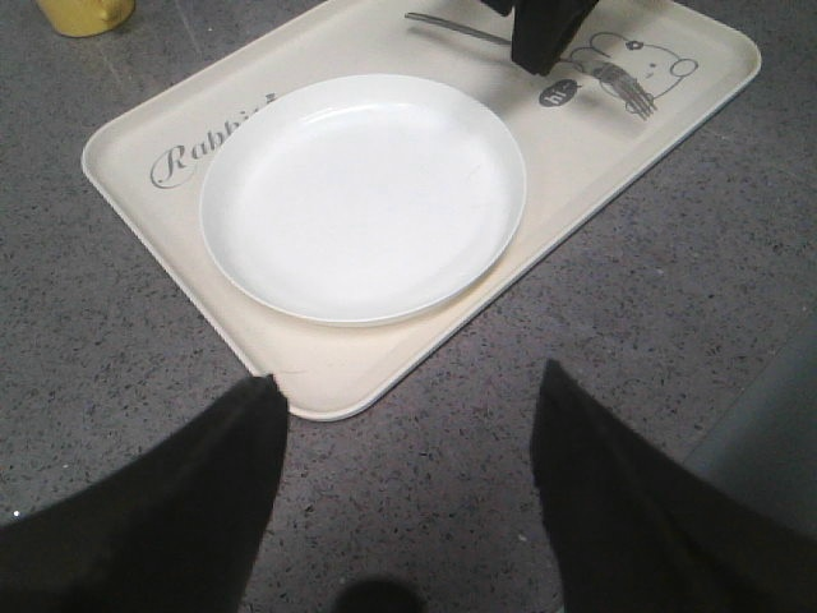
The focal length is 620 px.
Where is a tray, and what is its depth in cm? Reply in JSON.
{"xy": [585, 147], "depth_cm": 38.3}
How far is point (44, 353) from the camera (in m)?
0.33
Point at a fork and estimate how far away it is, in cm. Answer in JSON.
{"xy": [608, 73], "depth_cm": 41.7}
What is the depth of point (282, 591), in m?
0.26
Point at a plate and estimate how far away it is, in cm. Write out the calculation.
Position in the image: (367, 194)
Edge pixels: (201, 199), (524, 199)
Span in pixels = 524 - 201 = 323 px
Real span ≈ 18.1 cm
Distance from the camera = focal length × real span / span in pixels = 620 × 18.1 / 323 = 34.7 cm
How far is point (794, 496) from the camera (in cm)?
26.4
